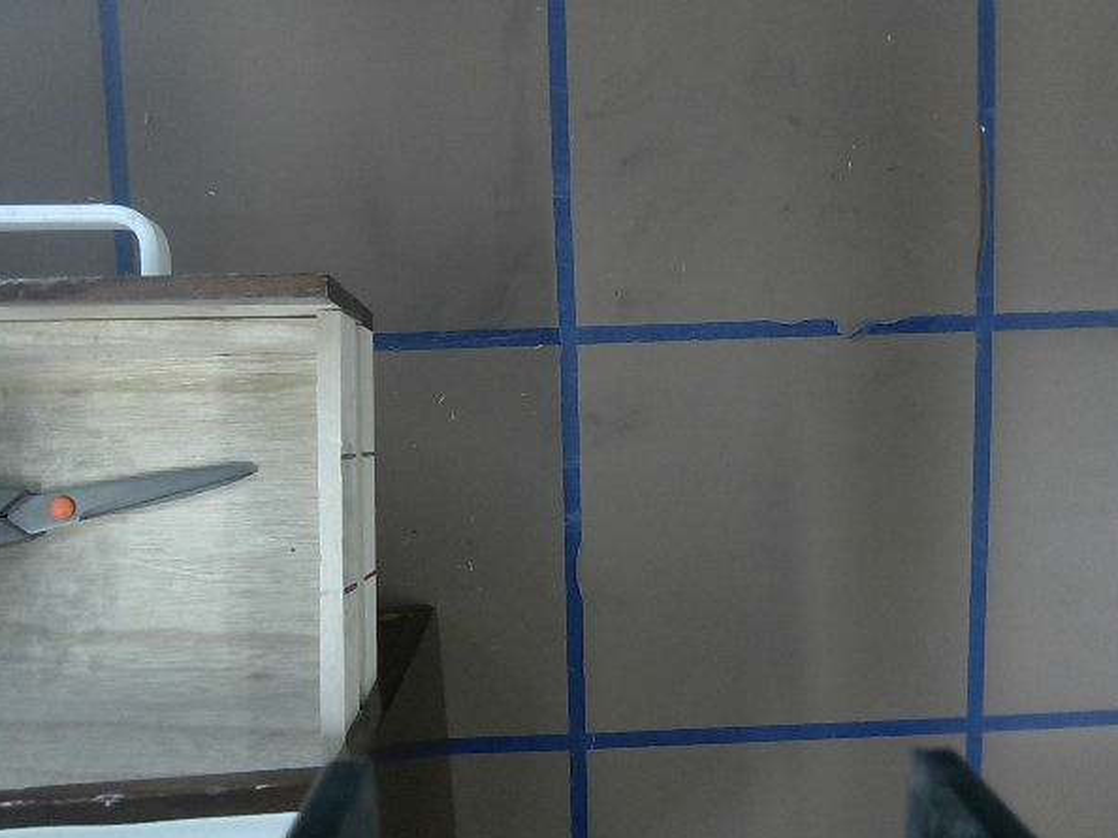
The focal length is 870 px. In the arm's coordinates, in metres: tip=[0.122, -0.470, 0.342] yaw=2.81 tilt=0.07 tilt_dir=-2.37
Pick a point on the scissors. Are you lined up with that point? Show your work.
Scissors: at (4, 516)
Spot straight below the gripper: (579, 529)
Offset right in the picture: about -0.249 m
Offset up in the picture: about 0.026 m
Picture right, in the arm's axes = (cos(yaw), sin(yaw)) = (cos(2.81), sin(2.81)) = (-0.946, 0.326)
Picture up, in the arm's axes = (-sin(yaw), cos(yaw)) = (-0.326, -0.946)
Move = offset right * picture right + offset up * picture up = -0.249 * (-0.946, 0.326) + 0.026 * (-0.326, -0.946) = (0.227, -0.106) m
Goal = tip + move = (0.122, -0.470) + (0.227, -0.106) = (0.349, -0.576) m
Length of the move = sqrt(0.227^2 + (-0.106)^2) = 0.251 m
Lined up (within 0.02 m)? 0.251 >= 0.02, so no
